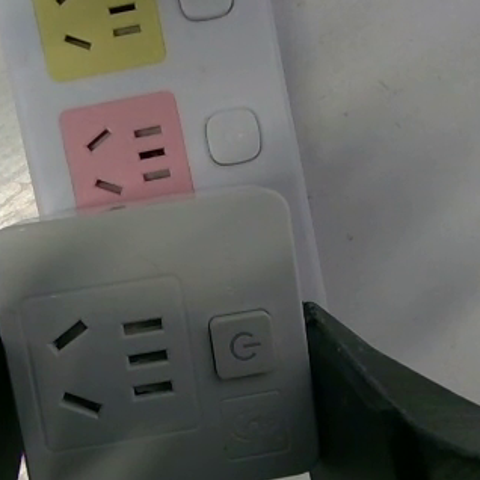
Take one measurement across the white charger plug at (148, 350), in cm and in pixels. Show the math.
Real size ≈ 5.7 cm
Edges: (10, 374), (302, 324)
Apparent size = √((302 - 10)² + (374 - 324)²) = 296 px
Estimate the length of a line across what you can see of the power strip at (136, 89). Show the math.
Real size ≈ 7.5 cm
Edges: (19, 112), (280, 63)
Apparent size = √((280 - 19)² + (112 - 63)²) = 266 px
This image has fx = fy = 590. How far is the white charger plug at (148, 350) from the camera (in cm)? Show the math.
Depth = focal length · real size / apparent size = 590 · 5.7 / 296 = 11.4 cm
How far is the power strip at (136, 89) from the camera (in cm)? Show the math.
Depth = focal length · real size / apparent size = 590 · 7.5 / 266 = 16.6 cm
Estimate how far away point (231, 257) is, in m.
0.114
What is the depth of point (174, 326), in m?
0.114
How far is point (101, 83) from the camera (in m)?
0.165
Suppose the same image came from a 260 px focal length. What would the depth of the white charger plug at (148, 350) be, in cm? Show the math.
Depth = focal length · real size / apparent size = 260 · 5.7 / 296 = 5.0 cm
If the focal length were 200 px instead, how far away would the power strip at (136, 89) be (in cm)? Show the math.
Depth = focal length · real size / apparent size = 200 · 7.5 / 266 = 5.6 cm
